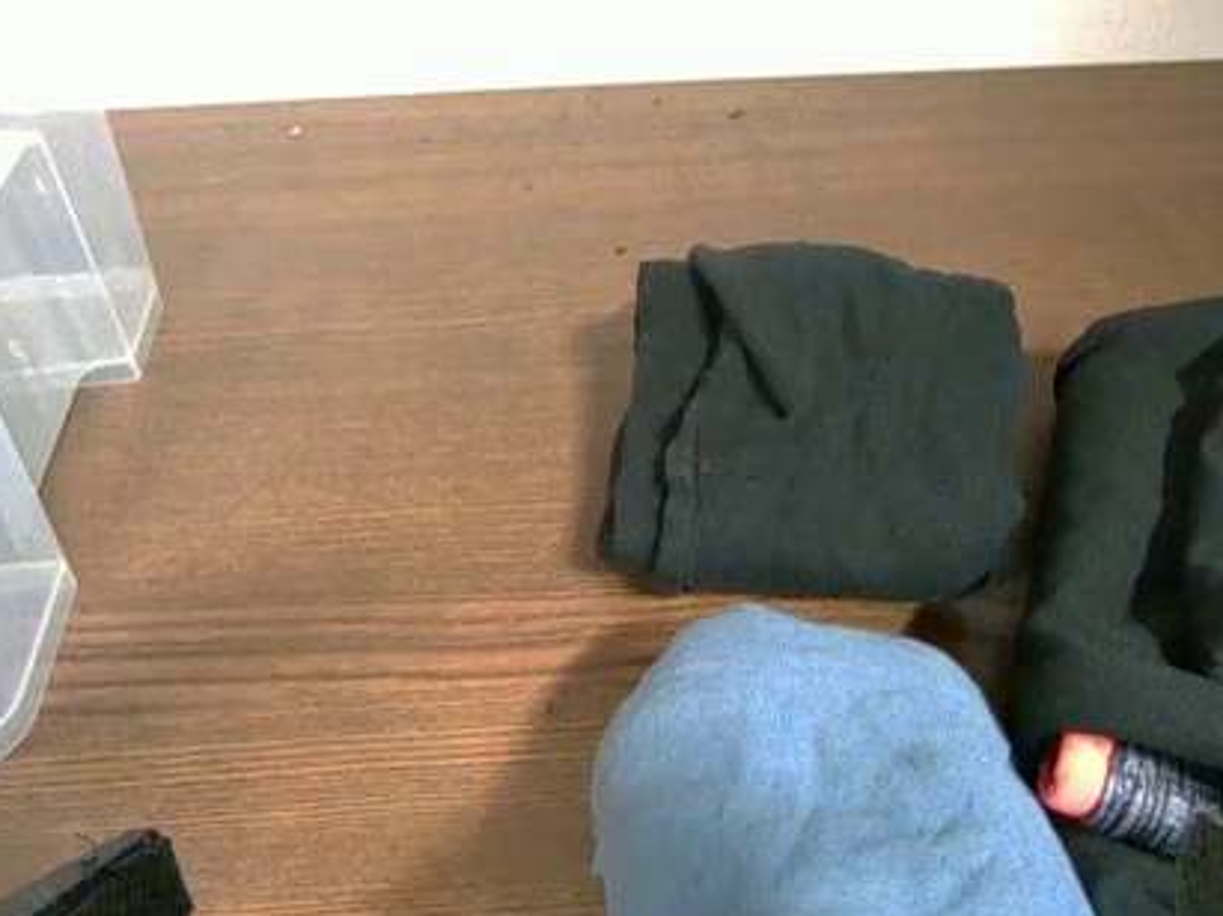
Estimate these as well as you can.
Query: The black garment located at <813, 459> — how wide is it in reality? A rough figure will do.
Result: 0.11 m.
